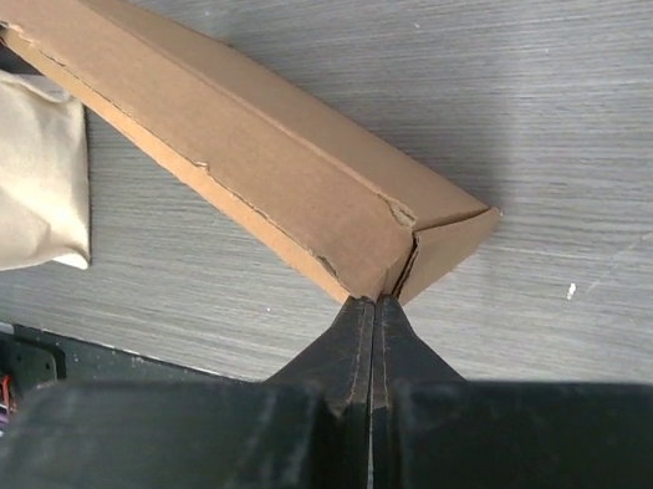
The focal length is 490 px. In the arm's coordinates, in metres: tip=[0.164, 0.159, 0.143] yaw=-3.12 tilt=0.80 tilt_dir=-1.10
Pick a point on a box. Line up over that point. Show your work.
Box: at (371, 224)
Where the gripper would land: (475, 243)
Offset right in the picture: about 0.003 m
Offset up in the picture: about 0.026 m
Picture right, in the arm's axes = (cos(yaw), sin(yaw)) = (cos(-3.12), sin(-3.12)) = (-1.000, -0.022)
Picture up, in the arm's axes = (-sin(yaw), cos(yaw)) = (0.022, -1.000)
Move = offset right * picture right + offset up * picture up = 0.003 * (-1.000, -0.022) + 0.026 * (0.022, -1.000) = (-0.002, -0.026) m
Goal = tip + move = (0.164, 0.159) + (-0.002, -0.026) = (0.162, 0.133) m
Length of the move = sqrt((-0.002)^2 + (-0.026)^2) = 0.026 m
Lined up to begin with (within 0.02 m)? 0.026 >= 0.02, so no
